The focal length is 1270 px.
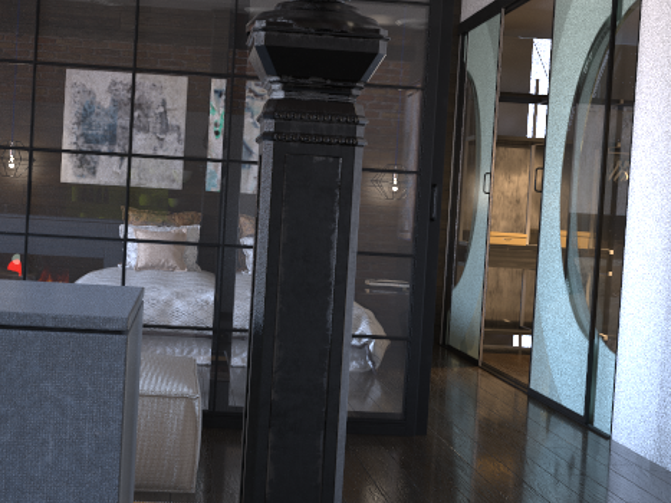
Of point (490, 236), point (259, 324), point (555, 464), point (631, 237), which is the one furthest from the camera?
point (490, 236)

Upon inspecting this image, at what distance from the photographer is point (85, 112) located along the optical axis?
5556mm

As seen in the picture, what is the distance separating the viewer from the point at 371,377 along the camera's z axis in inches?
226

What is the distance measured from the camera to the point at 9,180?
5.53m

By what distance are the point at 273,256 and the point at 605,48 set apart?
4.83m

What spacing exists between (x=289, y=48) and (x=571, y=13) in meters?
5.42

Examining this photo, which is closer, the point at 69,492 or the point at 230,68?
the point at 69,492

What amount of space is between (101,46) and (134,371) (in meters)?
3.87

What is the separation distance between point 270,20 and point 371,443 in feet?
12.5

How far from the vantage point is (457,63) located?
395 inches

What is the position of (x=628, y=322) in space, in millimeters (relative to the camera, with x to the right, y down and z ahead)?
(1350, 329, 5909)

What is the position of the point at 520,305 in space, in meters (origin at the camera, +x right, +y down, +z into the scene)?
(1.47, 0.43, 10.14)

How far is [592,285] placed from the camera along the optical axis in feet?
21.0

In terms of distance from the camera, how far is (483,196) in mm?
8855

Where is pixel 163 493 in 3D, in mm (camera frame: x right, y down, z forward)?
(-588, 826, 4321)

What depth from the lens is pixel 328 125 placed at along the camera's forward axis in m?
1.93

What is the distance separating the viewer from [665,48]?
5.65 metres

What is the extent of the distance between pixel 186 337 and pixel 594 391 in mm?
2122

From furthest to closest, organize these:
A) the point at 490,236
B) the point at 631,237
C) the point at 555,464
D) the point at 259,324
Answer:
the point at 490,236
the point at 631,237
the point at 555,464
the point at 259,324

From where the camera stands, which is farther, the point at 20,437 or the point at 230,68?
the point at 230,68

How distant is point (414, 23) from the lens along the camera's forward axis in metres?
5.71

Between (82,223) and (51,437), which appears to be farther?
(82,223)

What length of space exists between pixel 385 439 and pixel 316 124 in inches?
152
